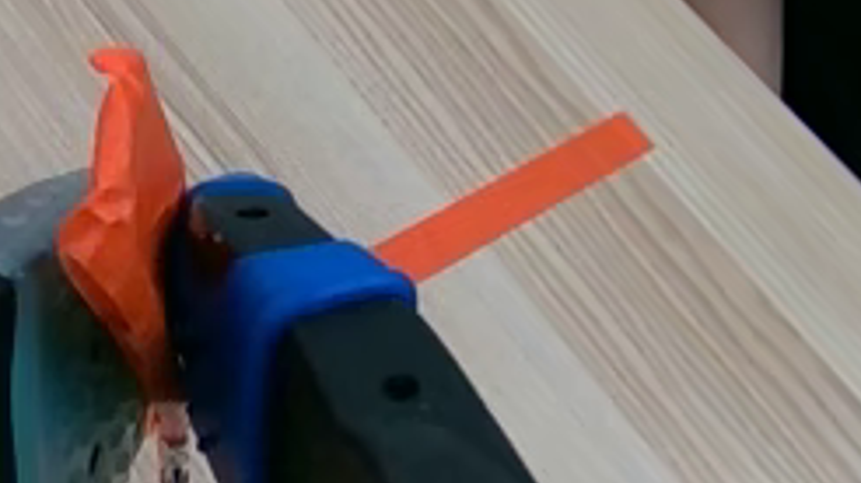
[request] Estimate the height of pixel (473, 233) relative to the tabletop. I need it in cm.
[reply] Relative to the tabletop, the height of pixel (473, 233) is 0.0 centimetres.
